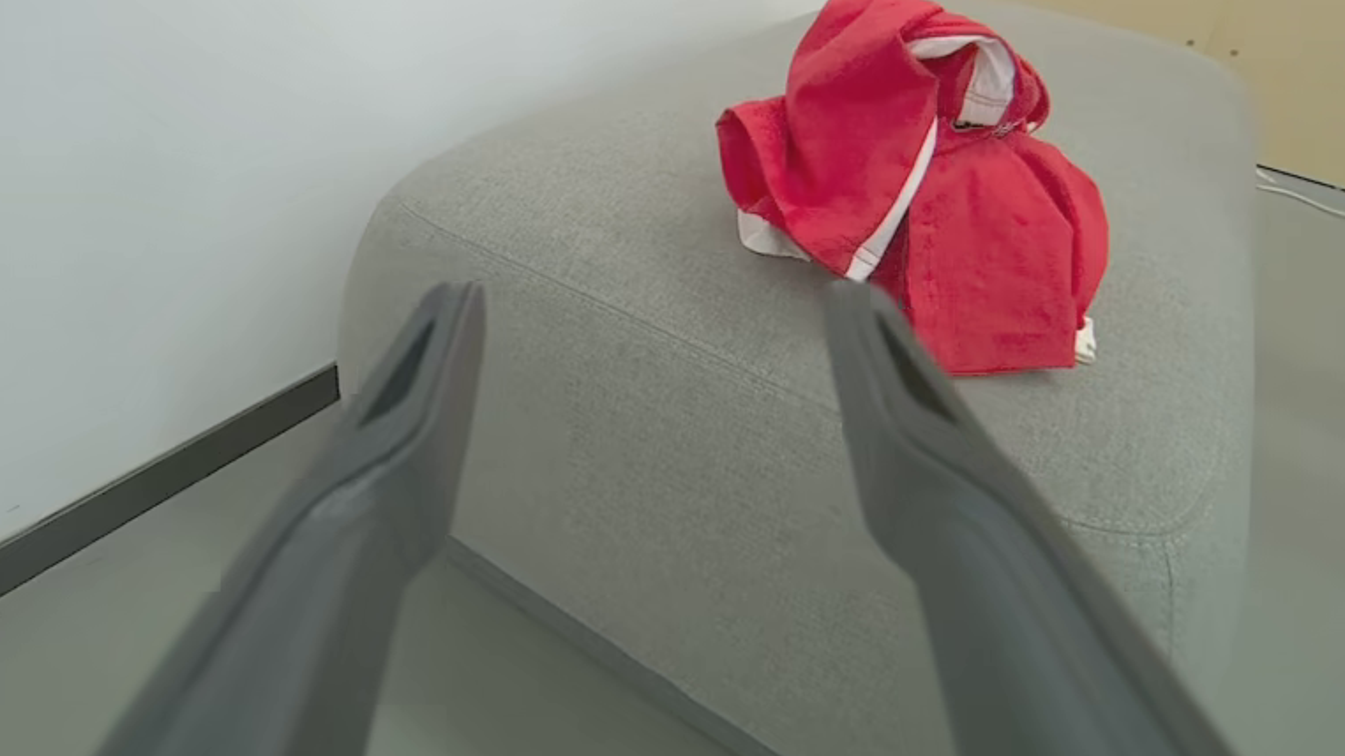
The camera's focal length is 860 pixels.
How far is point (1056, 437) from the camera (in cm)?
41.6
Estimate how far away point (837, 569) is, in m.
0.43
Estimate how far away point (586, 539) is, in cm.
52.7
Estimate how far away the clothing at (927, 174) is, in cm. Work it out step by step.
Actual size ~ 19.0 cm
Endpoints: (787, 87), (1099, 281)
Size in pixels = sqrt((1099 - 787)**2 + (281 - 87)**2) = 367 px
Depth = focal length * actual size / size in pixels = 860 * 19.0 / 367 = 44.5 cm
